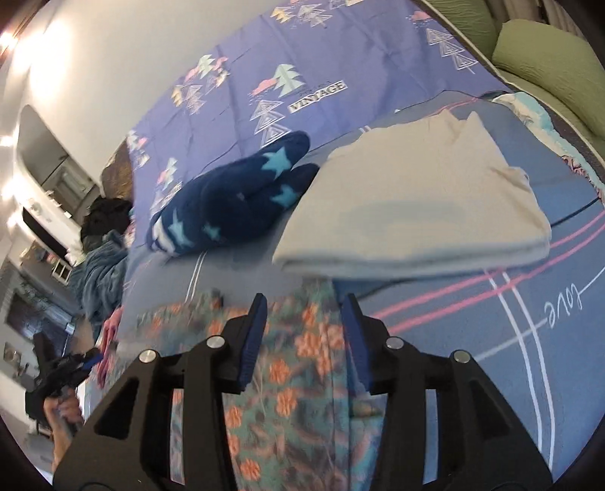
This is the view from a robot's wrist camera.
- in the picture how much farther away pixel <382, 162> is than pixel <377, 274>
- 7.2 cm
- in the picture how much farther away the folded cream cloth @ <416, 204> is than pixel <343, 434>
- 6.6 cm
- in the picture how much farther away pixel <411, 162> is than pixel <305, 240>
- 3.5 cm
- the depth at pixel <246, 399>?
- 13.8 cm
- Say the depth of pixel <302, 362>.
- 13.7 cm
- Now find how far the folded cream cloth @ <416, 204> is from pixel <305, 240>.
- 9.0 cm
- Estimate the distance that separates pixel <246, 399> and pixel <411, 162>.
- 25.6 cm
